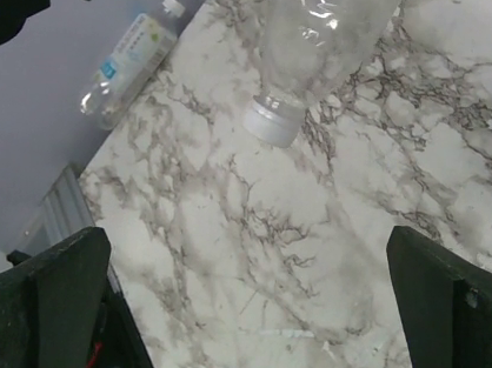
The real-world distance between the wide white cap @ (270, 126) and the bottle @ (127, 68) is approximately 481 millimeters.
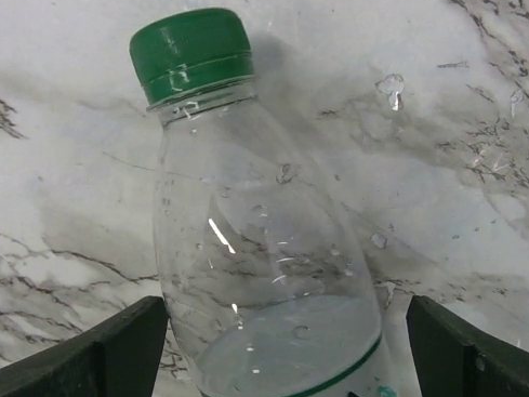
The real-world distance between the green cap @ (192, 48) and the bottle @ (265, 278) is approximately 64 millimeters.
